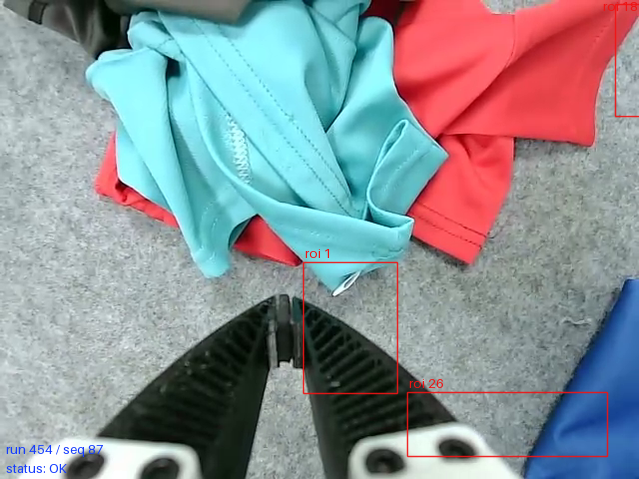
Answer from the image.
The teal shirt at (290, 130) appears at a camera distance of 18.4 centimeters.
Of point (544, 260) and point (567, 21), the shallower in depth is point (567, 21).
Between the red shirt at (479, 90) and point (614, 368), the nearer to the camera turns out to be the red shirt at (479, 90).
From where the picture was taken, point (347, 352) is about 10.6 centimeters away.
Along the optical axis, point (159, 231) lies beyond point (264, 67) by 7.1 centimeters.
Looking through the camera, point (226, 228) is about 21.6 centimeters away.
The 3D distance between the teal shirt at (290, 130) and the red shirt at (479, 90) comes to 9.5 centimeters.
